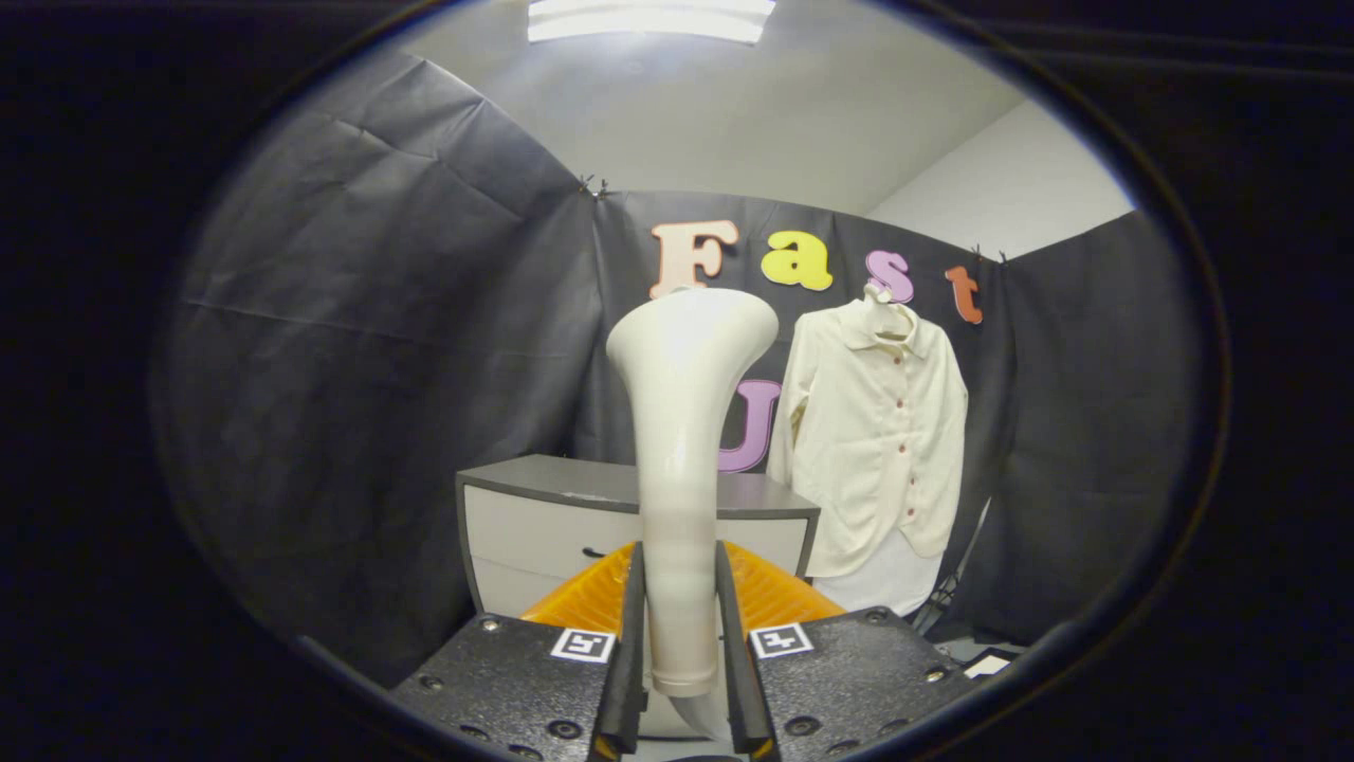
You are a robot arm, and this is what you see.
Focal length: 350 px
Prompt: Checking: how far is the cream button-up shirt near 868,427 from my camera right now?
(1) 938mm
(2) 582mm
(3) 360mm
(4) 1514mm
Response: 2

